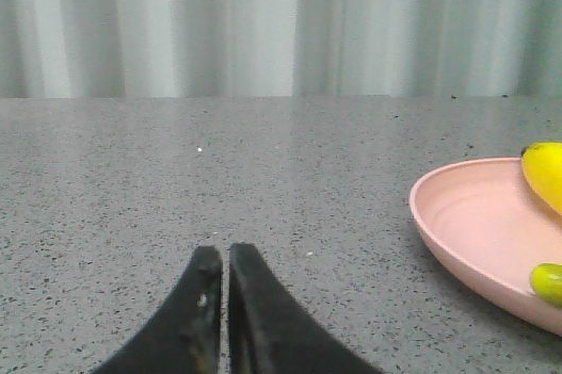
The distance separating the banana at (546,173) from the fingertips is 306 mm.
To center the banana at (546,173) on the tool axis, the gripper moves 211 mm right and 56 mm down.
